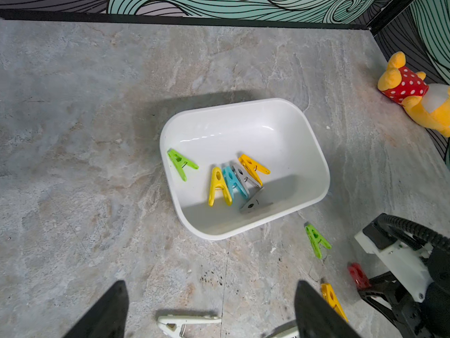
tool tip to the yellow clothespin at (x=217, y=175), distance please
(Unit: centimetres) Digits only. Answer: 26.7
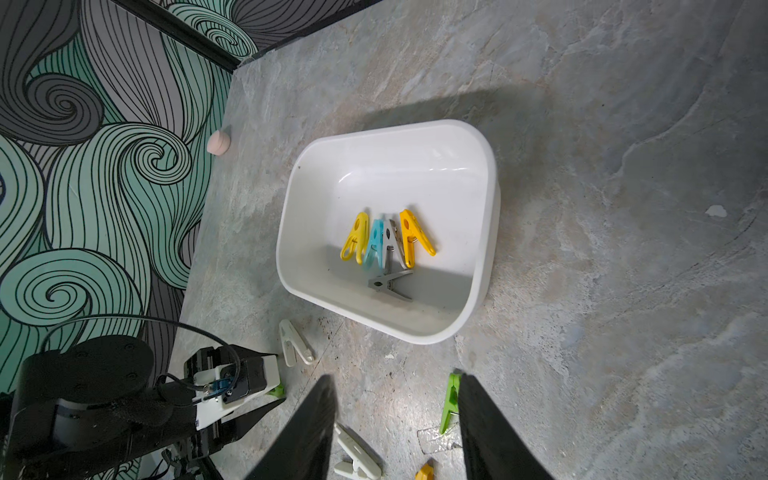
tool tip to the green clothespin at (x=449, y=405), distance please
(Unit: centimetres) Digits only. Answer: 17.2
